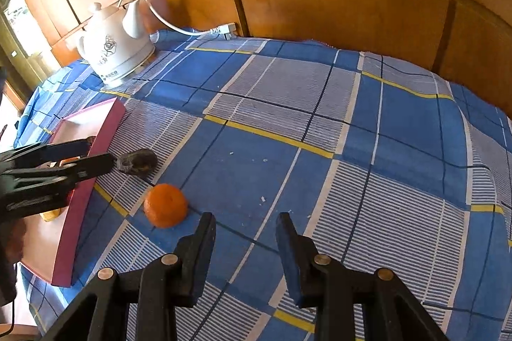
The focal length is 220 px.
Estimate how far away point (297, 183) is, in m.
0.202
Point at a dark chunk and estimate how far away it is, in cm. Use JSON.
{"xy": [139, 163], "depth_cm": 21.2}
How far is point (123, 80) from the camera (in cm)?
39.5
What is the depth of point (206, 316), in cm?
14.5
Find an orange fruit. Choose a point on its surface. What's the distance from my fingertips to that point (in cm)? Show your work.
Where the fingertips would meet: at (247, 219), depth ≈ 12.9 cm
Orange fruit: at (164, 202), depth ≈ 18.0 cm
Ahead = object depth - fingertip depth = 18.0 - 12.9 = 5.1 cm
Right of the fingertips ≈ -7.2 cm
Down from the fingertips ≈ 0.1 cm
Total distance = √(ahead² + right² + down²) = √(5.1² + (-7.2)² + 0.1²) = 8.8 cm
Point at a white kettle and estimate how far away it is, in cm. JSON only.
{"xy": [115, 43], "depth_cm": 33.0}
